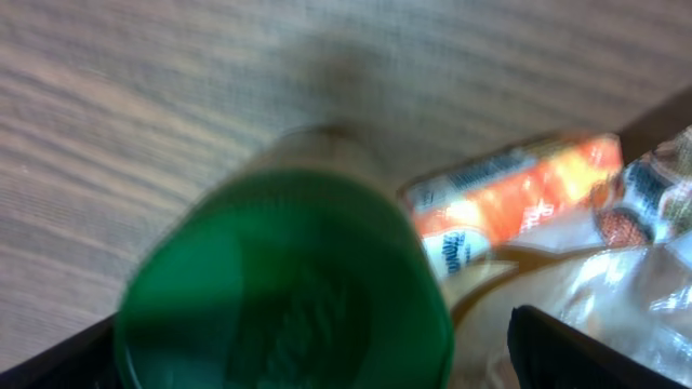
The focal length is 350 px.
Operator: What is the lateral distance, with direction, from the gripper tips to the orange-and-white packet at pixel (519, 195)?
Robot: right by 6.2cm
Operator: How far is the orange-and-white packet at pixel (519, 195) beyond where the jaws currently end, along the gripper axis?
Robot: around 4.0cm
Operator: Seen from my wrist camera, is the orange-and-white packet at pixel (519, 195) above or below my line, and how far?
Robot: up by 2.0cm
